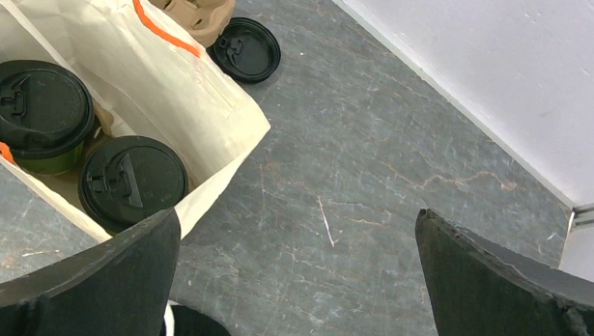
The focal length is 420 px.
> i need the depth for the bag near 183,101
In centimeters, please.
Close to 35 cm.
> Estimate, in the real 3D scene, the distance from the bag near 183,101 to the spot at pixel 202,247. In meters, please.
approx 0.20 m
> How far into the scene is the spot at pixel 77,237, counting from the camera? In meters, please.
Its depth is about 0.45 m.
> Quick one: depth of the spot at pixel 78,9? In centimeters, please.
It's 34 cm away.
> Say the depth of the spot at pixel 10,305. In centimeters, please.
Looks like 7 cm.
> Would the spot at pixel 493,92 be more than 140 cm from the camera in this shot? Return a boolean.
false
